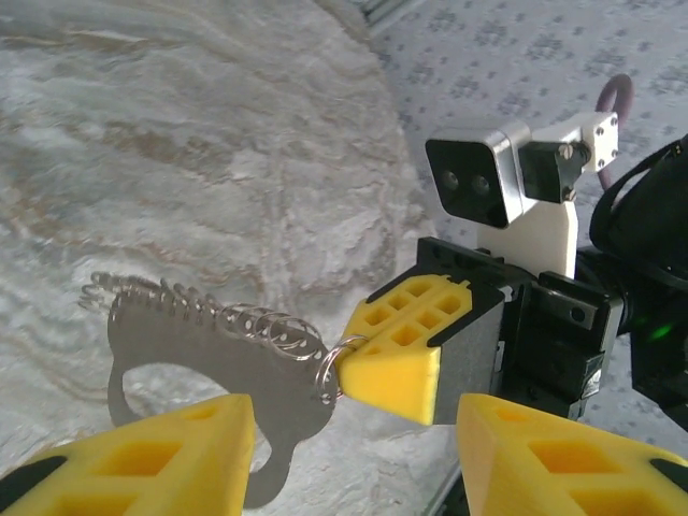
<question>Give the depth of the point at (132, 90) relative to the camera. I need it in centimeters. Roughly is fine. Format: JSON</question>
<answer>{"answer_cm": 36}</answer>
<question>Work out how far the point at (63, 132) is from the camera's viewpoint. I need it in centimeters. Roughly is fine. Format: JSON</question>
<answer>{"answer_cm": 31}</answer>
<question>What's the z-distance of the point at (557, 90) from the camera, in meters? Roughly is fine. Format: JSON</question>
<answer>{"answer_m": 0.63}</answer>
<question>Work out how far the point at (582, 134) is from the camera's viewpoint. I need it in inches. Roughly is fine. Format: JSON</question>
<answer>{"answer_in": 6}</answer>
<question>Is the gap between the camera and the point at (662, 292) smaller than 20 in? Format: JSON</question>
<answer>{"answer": true}</answer>
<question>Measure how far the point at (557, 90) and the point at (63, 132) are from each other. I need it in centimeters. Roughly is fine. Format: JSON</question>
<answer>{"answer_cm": 63}</answer>
